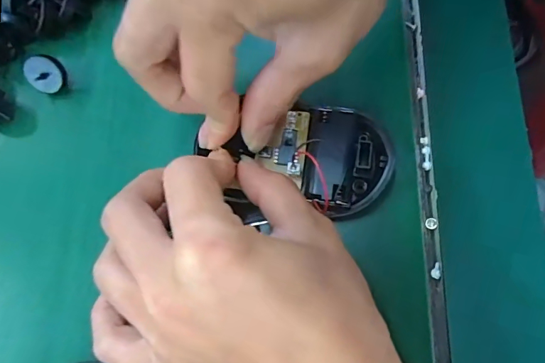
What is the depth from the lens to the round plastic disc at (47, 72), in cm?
22.2
